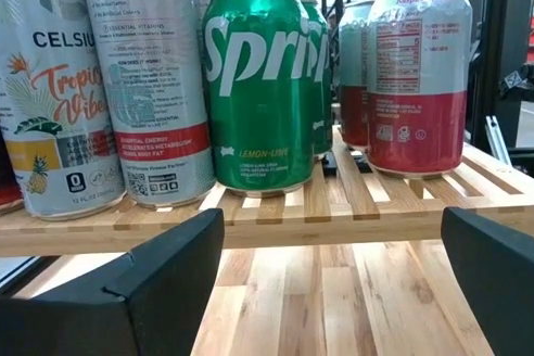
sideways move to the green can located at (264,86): 3.3 cm left
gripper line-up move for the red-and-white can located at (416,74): 5.8 cm right, then 3.3 cm up
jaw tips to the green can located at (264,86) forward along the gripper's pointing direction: 10.3 cm
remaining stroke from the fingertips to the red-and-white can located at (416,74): 12.5 cm
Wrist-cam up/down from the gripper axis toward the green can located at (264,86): Up
